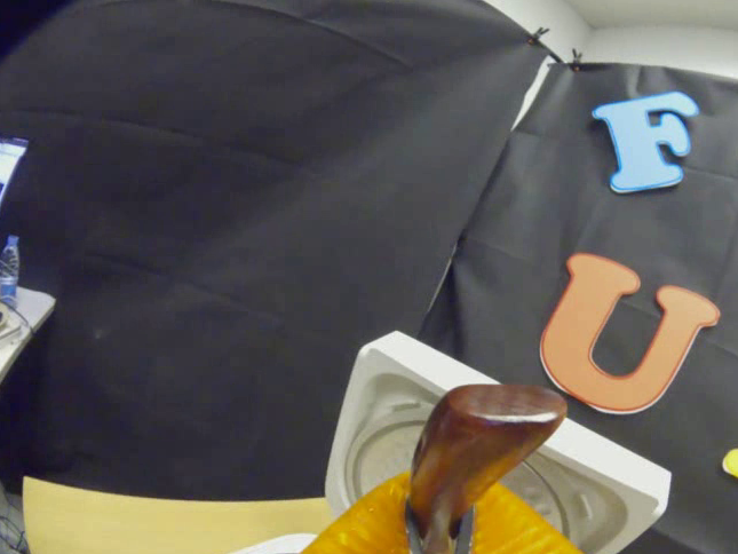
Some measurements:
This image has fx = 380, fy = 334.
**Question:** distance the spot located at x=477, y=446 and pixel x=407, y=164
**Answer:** 859 mm

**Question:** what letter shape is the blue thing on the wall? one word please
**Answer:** f

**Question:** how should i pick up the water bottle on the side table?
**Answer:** grip it gently around the middle and keep it upright so it doesn't squash or tip over.

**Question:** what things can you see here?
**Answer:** black curtains, foam letters, a white plastic container, a plastic bottle, a brown glossy object, tables

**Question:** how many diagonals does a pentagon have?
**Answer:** a pentagon has five diagonals.

